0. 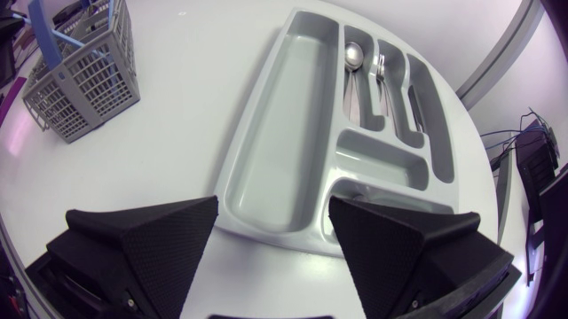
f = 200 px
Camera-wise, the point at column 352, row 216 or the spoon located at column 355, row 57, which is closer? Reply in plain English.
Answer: The point at column 352, row 216, it seems.
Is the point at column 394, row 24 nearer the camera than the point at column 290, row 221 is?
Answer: No.
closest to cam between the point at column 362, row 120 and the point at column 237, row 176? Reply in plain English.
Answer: The point at column 237, row 176 is nearer the lens.
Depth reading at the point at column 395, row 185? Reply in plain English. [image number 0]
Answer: I'd estimate 17.4 centimetres.
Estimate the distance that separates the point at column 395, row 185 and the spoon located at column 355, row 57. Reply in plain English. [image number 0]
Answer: It comes to 23.2 centimetres.
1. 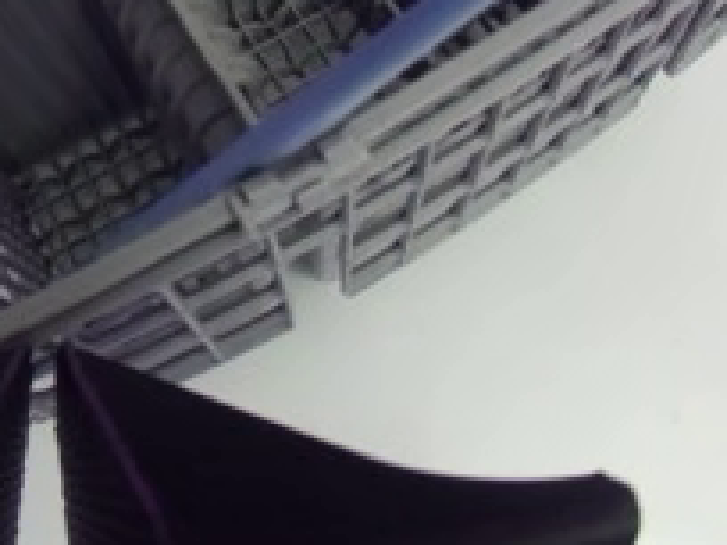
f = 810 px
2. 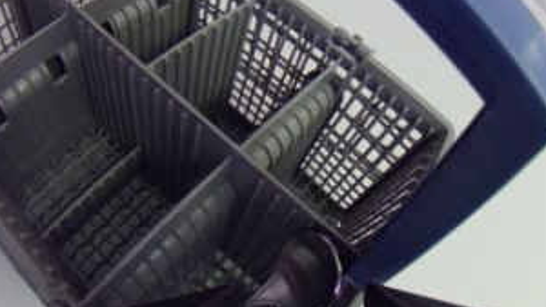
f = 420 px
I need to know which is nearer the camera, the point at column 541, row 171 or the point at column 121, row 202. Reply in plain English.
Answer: Looks like the point at column 121, row 202.
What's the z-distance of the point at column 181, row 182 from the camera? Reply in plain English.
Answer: Roughly 21.1 centimetres.
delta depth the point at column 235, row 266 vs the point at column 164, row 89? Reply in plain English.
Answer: I'd say 9.3 centimetres.
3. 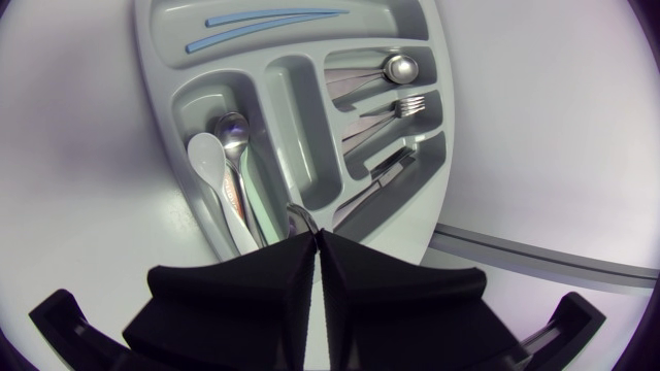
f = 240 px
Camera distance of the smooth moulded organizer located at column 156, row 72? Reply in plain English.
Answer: Roughly 10.6 centimetres.
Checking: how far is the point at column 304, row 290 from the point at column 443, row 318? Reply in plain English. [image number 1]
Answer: ~4.0 centimetres
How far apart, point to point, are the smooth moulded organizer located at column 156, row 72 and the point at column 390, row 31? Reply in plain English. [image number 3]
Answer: Around 32.3 centimetres.
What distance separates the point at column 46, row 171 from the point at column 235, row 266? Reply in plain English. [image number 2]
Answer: The distance is about 12.6 centimetres.
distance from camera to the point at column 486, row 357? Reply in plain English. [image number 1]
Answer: I'd say 22.5 centimetres.
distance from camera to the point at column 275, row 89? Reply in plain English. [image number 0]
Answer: The depth is 25.7 centimetres.
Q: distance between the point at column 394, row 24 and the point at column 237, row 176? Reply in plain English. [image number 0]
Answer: Just about 67.7 centimetres.
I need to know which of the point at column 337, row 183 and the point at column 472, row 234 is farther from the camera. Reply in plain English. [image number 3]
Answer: Farther: the point at column 472, row 234
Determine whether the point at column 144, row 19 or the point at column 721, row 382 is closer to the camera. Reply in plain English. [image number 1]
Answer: Should be the point at column 144, row 19.
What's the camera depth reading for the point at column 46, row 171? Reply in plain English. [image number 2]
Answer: The point at column 46, row 171 sits about 20.4 centimetres away.
